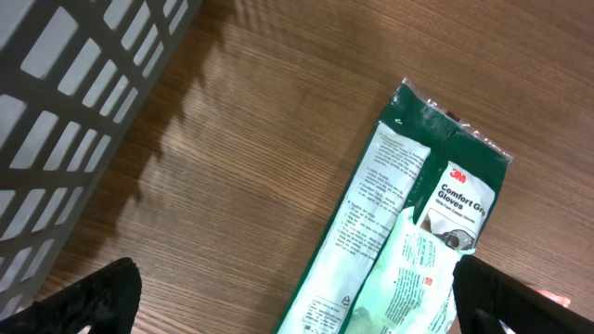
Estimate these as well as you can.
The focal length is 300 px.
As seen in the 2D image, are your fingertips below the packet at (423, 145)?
Yes.

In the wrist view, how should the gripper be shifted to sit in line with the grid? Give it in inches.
Left 3.7 inches, then up 2.4 inches.

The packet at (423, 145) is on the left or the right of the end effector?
Right.

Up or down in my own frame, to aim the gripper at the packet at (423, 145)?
Down.

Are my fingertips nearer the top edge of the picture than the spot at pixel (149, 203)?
No.

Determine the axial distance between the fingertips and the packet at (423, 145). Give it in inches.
About 7.2 inches.

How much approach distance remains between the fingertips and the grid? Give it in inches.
About 2.9 inches.

